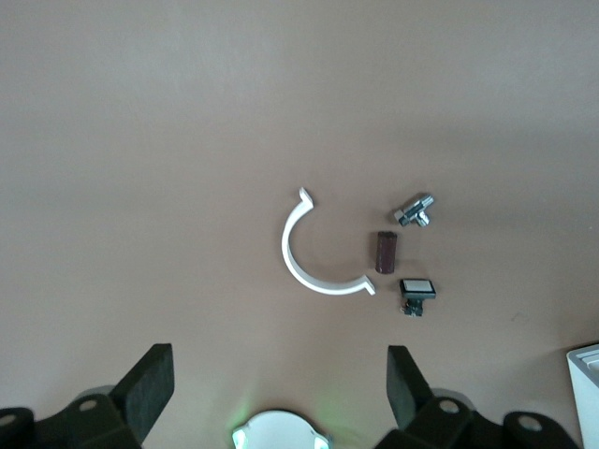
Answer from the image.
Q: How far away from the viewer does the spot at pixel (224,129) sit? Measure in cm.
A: ~52.6 cm
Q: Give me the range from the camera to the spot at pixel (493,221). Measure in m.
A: ~0.544 m
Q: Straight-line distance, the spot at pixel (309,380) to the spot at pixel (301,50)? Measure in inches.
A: ~21.8 in
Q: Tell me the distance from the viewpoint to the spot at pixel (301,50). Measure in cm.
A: ~48.2 cm
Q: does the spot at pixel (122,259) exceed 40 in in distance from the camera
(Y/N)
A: N
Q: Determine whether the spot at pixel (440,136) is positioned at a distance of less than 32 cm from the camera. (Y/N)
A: N
